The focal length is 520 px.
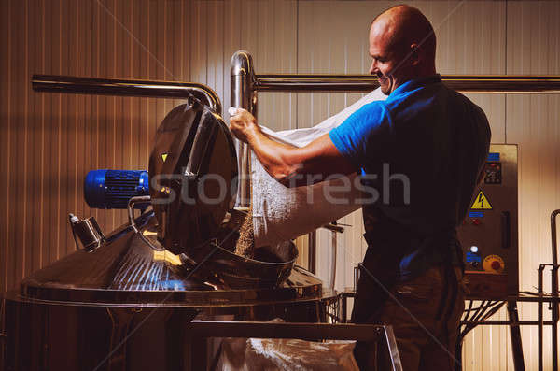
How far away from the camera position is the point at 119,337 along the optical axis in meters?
1.24

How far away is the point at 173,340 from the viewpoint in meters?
1.24

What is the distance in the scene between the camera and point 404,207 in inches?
46.3

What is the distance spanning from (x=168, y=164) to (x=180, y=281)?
0.30m

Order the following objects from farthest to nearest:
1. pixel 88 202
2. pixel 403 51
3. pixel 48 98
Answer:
pixel 48 98 → pixel 88 202 → pixel 403 51

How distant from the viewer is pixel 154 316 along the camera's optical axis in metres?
1.24

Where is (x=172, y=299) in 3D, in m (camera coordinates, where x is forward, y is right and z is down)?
(1.27, -0.26, 0.28)

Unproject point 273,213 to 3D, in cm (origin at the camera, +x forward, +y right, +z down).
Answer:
(134, -2, 7)

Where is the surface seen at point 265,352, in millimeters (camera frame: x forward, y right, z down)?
(1154, -32, 371)

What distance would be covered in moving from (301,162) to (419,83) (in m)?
0.34

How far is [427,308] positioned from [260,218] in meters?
0.46

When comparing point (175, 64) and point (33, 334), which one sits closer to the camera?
point (33, 334)

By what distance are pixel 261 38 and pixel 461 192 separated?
245 centimetres

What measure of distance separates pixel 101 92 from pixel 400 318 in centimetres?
146

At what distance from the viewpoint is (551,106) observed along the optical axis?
342cm

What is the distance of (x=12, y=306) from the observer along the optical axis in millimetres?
1446

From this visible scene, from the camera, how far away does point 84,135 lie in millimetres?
3227

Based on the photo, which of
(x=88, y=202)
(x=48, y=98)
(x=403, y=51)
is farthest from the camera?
(x=48, y=98)

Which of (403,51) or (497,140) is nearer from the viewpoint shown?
(403,51)

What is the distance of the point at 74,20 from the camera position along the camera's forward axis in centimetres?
326

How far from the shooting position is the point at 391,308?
1176 mm

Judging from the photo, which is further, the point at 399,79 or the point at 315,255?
the point at 315,255

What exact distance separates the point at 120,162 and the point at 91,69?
60 cm
